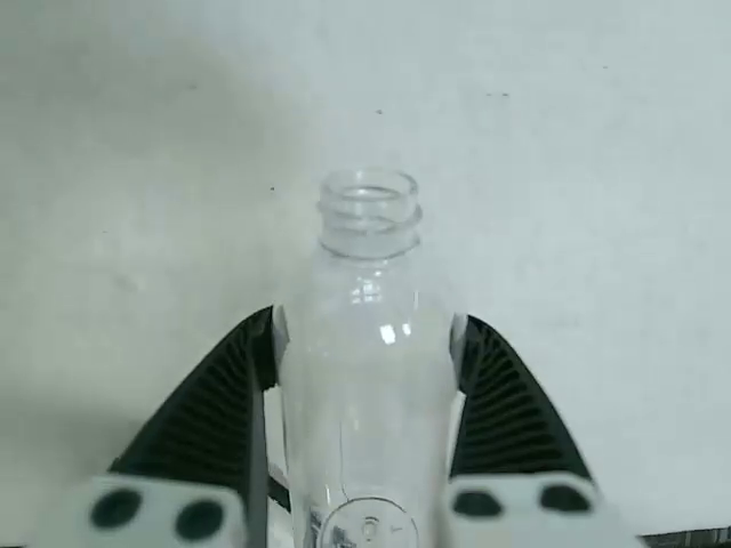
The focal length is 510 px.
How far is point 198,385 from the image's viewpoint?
0.10 m

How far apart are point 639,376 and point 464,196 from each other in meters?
0.12

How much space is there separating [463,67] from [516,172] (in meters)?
0.04

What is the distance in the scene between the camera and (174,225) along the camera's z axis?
0.21 meters

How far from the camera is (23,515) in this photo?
272 millimetres

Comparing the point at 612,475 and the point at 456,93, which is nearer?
the point at 456,93

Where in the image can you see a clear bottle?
(366, 344)

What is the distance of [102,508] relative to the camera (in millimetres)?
71

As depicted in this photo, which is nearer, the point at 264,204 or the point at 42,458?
the point at 264,204

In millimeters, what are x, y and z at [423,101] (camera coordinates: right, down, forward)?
(17, -64, 191)

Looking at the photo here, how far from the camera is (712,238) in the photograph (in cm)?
21.0

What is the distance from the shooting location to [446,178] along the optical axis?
20.1 cm

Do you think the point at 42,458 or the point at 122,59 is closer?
the point at 122,59

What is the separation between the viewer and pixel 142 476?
7.9 cm

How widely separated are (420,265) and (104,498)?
0.16 m

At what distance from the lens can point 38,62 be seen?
0.19m

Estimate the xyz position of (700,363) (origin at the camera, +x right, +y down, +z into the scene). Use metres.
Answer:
(0.146, 0.040, 0.232)

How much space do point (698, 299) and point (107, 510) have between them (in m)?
0.23
